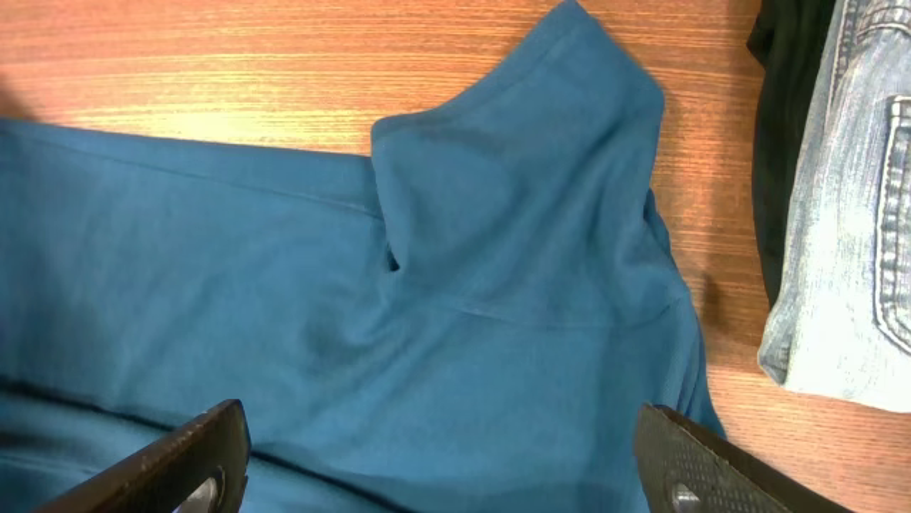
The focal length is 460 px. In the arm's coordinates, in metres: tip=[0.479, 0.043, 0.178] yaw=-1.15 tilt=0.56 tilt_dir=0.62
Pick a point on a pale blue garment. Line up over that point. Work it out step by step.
Pale blue garment: at (836, 341)
Going straight down, the gripper lands at: (489, 350)
Gap right in the image: about 0.163 m
Gap up in the image: about 0.009 m
Image right, in the arm's axes = (cos(yaw), sin(yaw)) = (cos(-1.15), sin(-1.15)) = (0.408, -0.913)
Image up, in the arm's axes = (-sin(yaw), cos(yaw)) = (0.913, 0.408)
Move = gap right * image right + gap up * image up = 0.163 * (0.408, -0.913) + 0.009 * (0.913, 0.408) = (0.075, -0.145) m
New position = tip + move = (0.479, 0.043) + (0.075, -0.145) = (0.554, -0.102) m
Distance to move = sqrt(0.075^2 + (-0.145)^2) = 0.163 m
Lined up to begin with (within 0.02 m)? 0.163 >= 0.02, so no
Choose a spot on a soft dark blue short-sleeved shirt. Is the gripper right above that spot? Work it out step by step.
Soft dark blue short-sleeved shirt: at (422, 292)
Going straight down, the gripper lands at: (489, 350)
Gap right in the image: about -0.042 m
Gap up in the image: about 0.034 m
Image right, in the arm's axes = (cos(yaw), sin(yaw)) = (cos(-1.15), sin(-1.15)) = (0.408, -0.913)
Image up, in the arm's axes = (-sin(yaw), cos(yaw)) = (0.913, 0.408)
Move = gap right * image right + gap up * image up = -0.042 * (0.408, -0.913) + 0.034 * (0.913, 0.408) = (0.014, 0.052) m
New position = tip + move = (0.479, 0.043) + (0.014, 0.052) = (0.493, 0.095) m
Distance to move = sqrt(0.014^2 + 0.052^2) = 0.054 m
Lined up (within 0.02 m)? 0.054 >= 0.02, so no
